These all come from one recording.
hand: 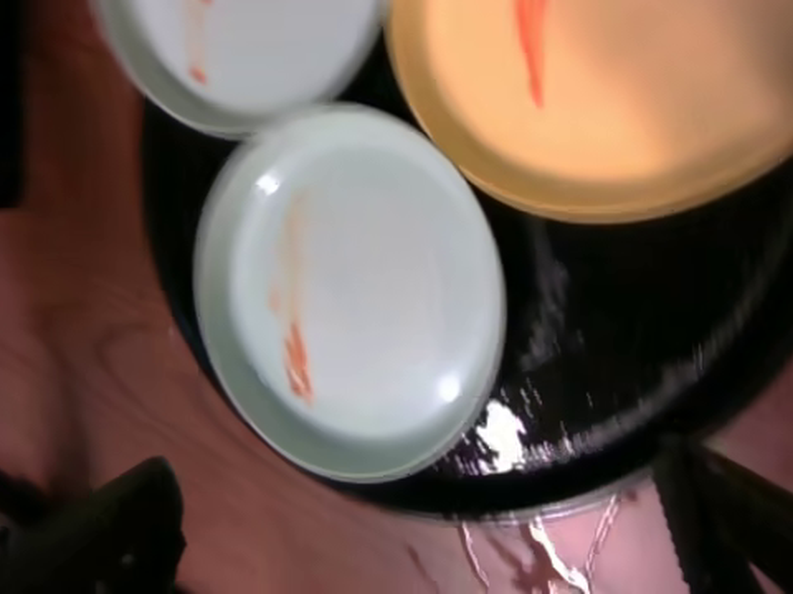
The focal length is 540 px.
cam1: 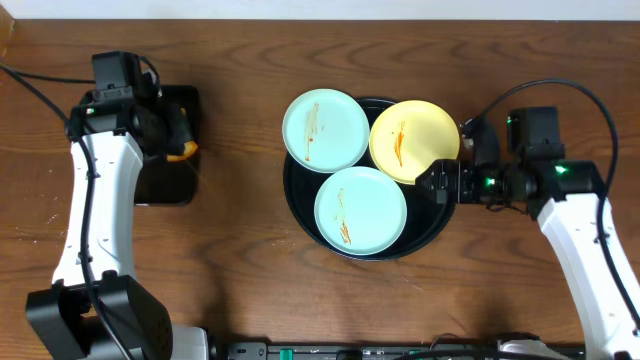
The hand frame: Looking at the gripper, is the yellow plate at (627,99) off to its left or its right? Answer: right
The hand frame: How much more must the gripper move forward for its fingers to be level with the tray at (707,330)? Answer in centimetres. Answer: 11
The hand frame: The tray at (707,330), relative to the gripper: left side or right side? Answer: right
